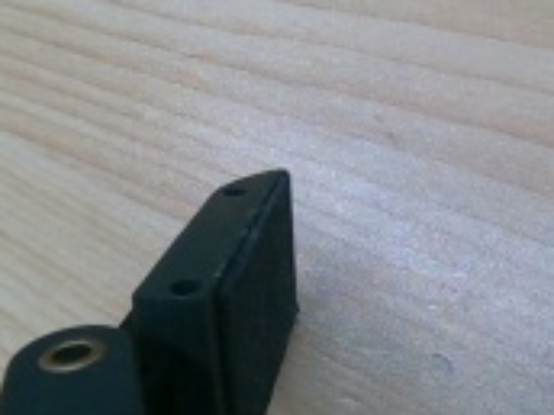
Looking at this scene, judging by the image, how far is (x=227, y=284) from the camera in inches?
2.77

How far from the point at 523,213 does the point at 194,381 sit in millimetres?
66

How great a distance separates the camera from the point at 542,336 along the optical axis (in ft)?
0.33

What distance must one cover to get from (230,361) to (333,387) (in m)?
0.04

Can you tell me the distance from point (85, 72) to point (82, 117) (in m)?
0.01

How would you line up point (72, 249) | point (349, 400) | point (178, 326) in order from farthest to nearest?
point (72, 249) > point (349, 400) > point (178, 326)

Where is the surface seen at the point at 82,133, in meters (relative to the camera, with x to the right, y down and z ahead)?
(-0.034, -0.013, 0.134)

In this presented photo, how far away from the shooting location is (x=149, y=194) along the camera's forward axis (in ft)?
0.41

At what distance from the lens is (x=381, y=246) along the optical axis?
0.11m

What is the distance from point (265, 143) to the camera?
127 mm

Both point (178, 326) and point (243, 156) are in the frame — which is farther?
point (243, 156)

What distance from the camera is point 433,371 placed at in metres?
0.10

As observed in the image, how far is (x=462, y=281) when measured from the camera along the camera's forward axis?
0.11 m

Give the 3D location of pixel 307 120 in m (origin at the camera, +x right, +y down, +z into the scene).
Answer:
(0.006, -0.016, 0.128)

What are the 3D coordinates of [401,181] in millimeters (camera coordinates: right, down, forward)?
(21, -4, 118)

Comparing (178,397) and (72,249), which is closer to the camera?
(178,397)

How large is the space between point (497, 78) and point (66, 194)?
0.259ft

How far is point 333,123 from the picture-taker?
126 mm

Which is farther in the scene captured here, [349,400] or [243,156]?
[243,156]

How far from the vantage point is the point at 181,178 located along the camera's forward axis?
12.6cm

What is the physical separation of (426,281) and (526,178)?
0.03m

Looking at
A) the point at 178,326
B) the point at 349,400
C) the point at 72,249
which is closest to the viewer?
the point at 178,326

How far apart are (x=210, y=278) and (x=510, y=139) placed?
0.07 meters
